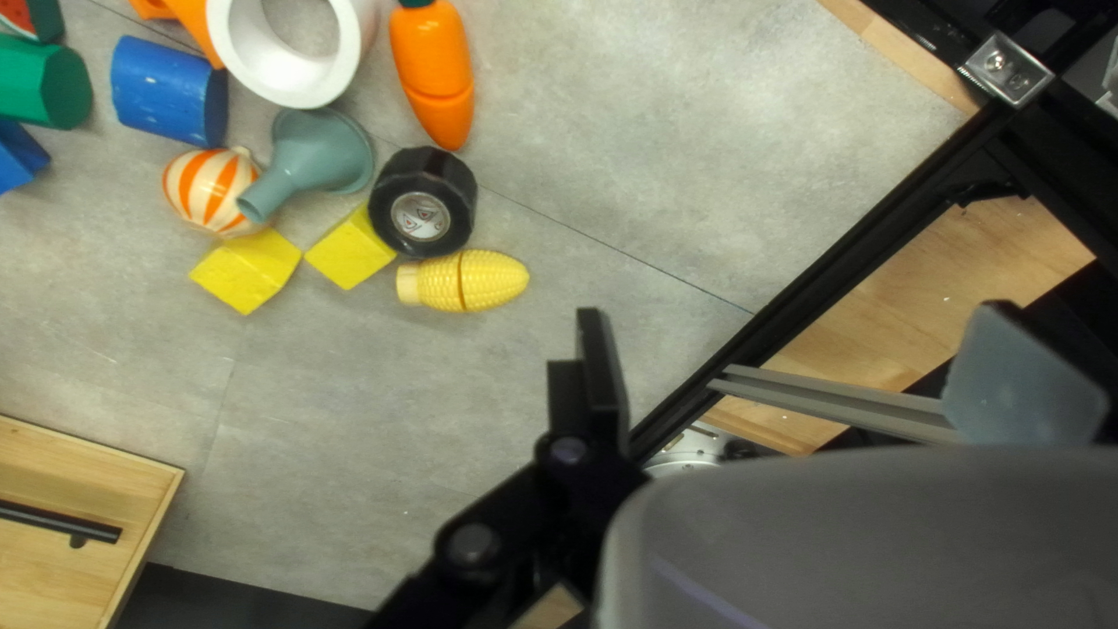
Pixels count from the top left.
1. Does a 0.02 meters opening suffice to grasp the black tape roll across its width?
no
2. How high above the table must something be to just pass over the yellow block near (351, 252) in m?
Its top is 0.035 meters up.
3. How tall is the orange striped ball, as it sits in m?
It stands 0.051 meters high.
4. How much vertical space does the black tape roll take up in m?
It stands 0.034 meters high.
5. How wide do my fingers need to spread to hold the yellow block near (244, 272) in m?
Best guess: 0.055 meters.
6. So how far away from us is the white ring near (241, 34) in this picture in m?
Roughly 0.269 meters.
